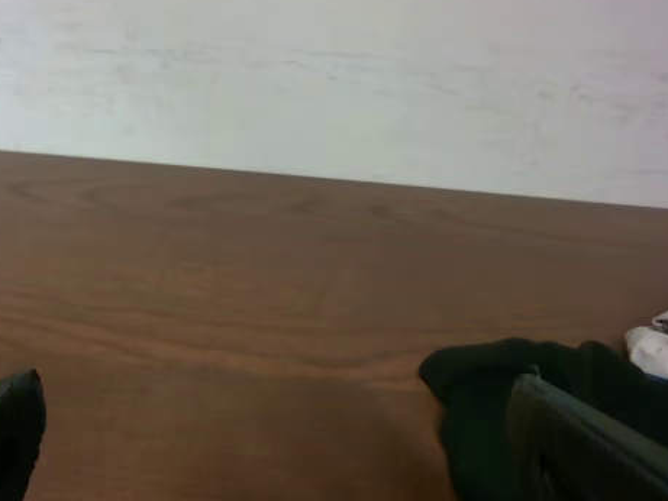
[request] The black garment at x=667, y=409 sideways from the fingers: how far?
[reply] 23.8cm to the right
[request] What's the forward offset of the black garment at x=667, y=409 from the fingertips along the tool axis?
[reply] 14.5cm
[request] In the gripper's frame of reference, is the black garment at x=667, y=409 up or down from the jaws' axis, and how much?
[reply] 14.1cm down
